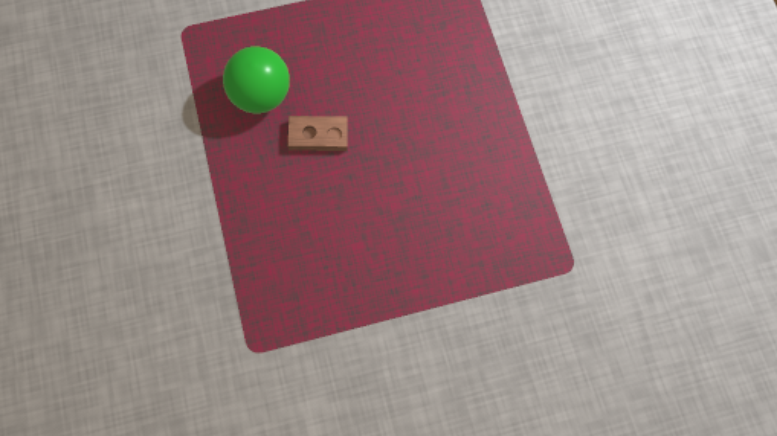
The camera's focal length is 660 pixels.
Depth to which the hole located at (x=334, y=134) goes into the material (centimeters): 0.3
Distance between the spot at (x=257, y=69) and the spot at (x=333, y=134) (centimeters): 10.3
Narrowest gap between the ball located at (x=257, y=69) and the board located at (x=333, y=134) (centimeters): 1.5
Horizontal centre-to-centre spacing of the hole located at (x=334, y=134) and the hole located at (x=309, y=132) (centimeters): 2.5
